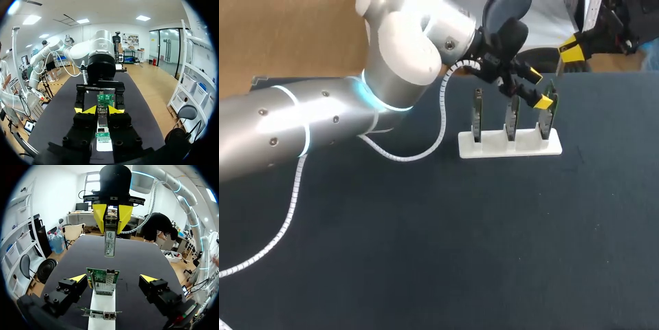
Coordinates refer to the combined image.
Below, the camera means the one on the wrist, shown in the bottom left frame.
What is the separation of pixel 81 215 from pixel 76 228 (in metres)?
1.808

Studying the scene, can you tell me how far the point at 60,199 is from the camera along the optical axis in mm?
1464

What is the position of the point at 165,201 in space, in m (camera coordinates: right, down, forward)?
(2.101, -1.902, 1.839)

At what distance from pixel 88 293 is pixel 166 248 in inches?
83.17

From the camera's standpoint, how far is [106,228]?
10.9cm

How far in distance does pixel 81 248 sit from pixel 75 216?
9.199 feet

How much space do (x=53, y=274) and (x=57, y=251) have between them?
152.5 centimetres

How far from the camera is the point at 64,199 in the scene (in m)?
1.618

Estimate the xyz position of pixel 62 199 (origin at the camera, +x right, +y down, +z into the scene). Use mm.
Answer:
(-1693, -1656, 1556)

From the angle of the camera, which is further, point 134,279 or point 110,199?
point 134,279

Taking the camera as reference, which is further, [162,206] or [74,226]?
[162,206]

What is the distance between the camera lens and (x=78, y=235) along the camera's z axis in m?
1.281

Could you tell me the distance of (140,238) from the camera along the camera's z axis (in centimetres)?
268.6

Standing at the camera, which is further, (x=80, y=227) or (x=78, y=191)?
(x=78, y=191)

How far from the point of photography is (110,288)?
16.6cm

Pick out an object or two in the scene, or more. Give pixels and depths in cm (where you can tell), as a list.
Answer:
- white slotted stand [102,302]: 18.1 cm
- end green network card [102,283]: 15.3 cm
- slim metal optical module [110,242]

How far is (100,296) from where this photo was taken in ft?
0.643

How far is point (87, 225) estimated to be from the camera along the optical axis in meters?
2.795
